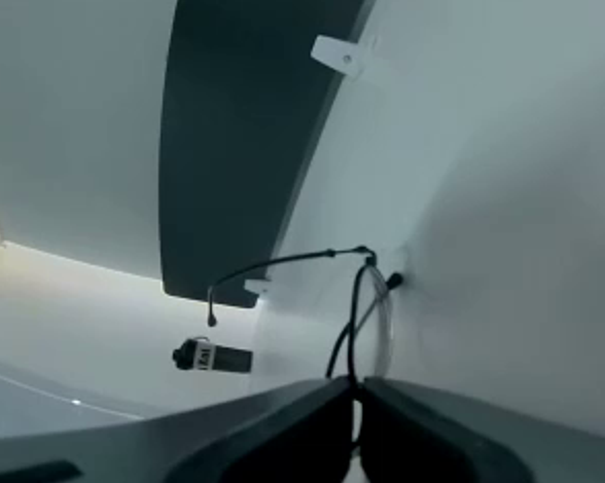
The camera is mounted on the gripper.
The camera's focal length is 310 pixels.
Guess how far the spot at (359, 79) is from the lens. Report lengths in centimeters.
33.6 centimetres

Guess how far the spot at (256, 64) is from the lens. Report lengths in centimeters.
40.2 centimetres

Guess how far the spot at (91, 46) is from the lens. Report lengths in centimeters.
53.3 centimetres

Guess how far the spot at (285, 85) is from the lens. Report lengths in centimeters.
42.4 centimetres

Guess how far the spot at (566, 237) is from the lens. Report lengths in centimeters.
7.6 centimetres

